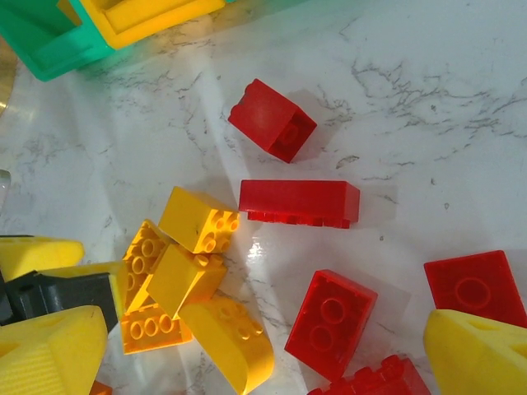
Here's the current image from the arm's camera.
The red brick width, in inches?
Roughly 1.3 inches.
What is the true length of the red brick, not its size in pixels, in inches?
Roughly 1.9 inches.
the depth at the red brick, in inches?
Roughly 6.6 inches.
